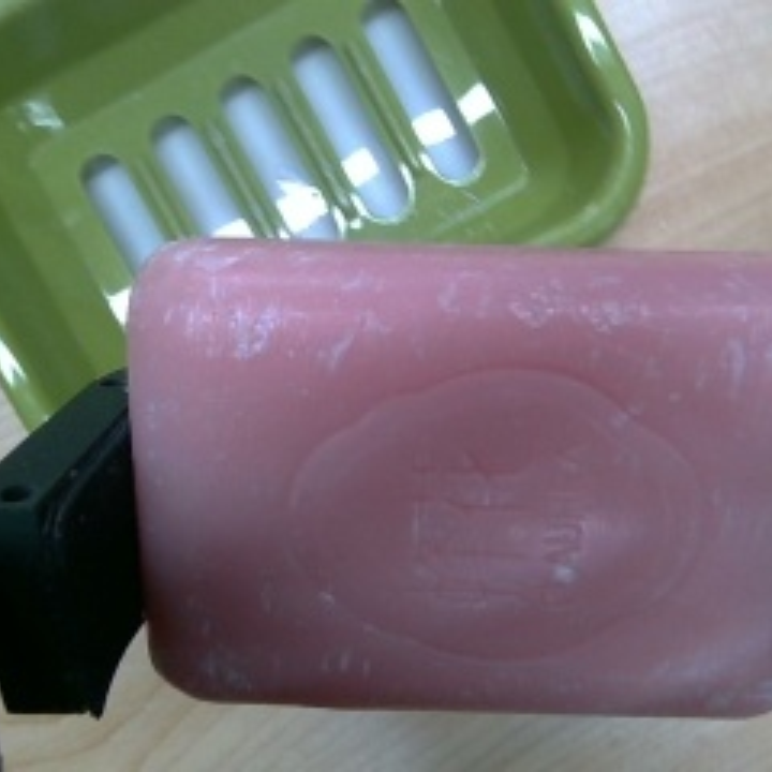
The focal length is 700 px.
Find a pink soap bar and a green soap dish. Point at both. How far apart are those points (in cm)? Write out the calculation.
Pink soap bar: pixel (496, 455), depth ≈ 7.0 cm
Green soap dish: pixel (94, 130), depth ≈ 14.9 cm
Offset across the image ≈ 9.8 cm
Depth offset = 14.9 − 7.0 = 7.9 cm
Straight-line distance = √(offset across the image² + depth offset²) = √(9.8² + 7.9²) = 12.6 cm
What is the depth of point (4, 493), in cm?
6.7
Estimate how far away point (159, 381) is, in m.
0.070
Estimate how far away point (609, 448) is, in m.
0.070
